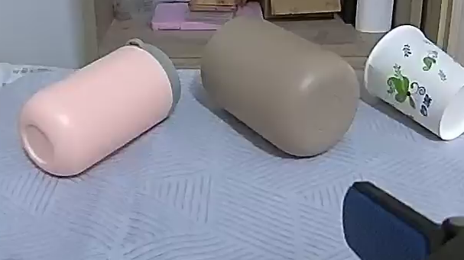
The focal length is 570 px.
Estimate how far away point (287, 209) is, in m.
0.34
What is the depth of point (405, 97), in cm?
40.8
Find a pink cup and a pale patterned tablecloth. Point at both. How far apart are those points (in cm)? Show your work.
Pink cup: at (98, 110), depth ≈ 38.0 cm
Pale patterned tablecloth: at (186, 255), depth ≈ 30.3 cm
Difference in the image plane ≈ 9.2 cm
Depth difference = 38.0 - 30.3 = 7.7 cm
Distance = √(difference in the image plane² + depth difference²) = √(9.2² + 7.7²) = 12.0 cm
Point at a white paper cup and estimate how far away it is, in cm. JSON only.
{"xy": [425, 81], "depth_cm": 39.3}
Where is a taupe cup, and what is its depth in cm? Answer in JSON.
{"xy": [280, 88], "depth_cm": 37.1}
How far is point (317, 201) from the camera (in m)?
0.34
